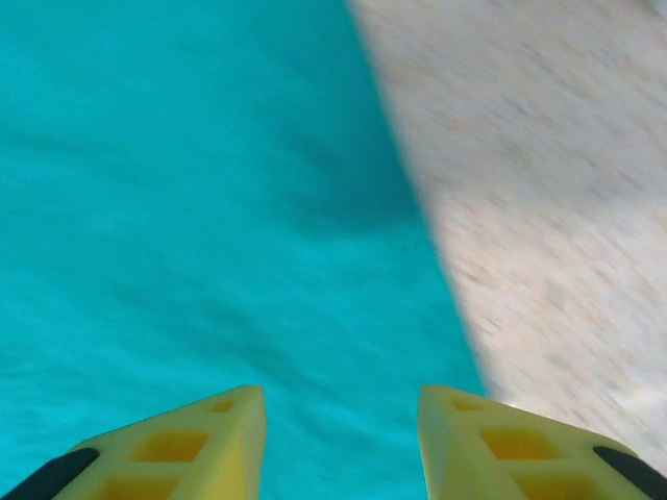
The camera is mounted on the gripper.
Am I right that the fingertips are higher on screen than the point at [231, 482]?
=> yes
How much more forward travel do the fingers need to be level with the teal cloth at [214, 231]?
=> ~8.0 cm
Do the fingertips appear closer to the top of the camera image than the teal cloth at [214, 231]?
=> no
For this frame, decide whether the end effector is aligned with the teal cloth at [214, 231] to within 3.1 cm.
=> no
